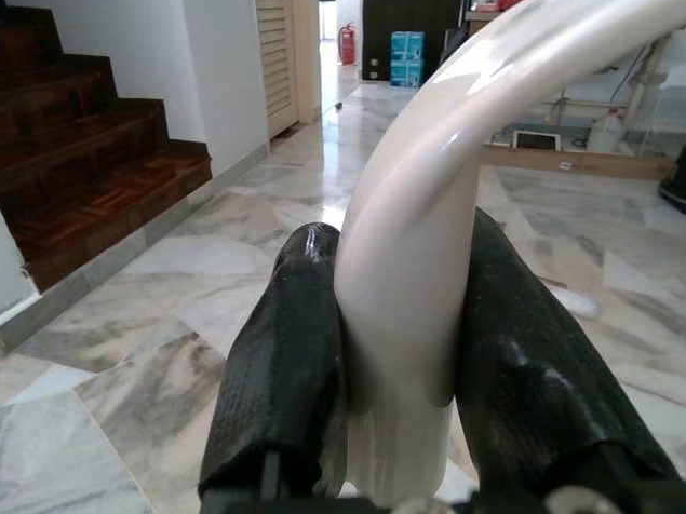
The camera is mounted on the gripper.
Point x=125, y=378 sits 41.0 inches from the camera.
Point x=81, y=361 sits 42.9 inches from the camera.
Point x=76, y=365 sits 42.3 inches from the camera.
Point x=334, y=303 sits 2.5 inches from the camera.
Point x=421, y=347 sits 2.5 inches from the camera.
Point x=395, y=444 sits 3.2 inches from the camera.
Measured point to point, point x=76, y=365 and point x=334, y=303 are 48.6 inches apart.
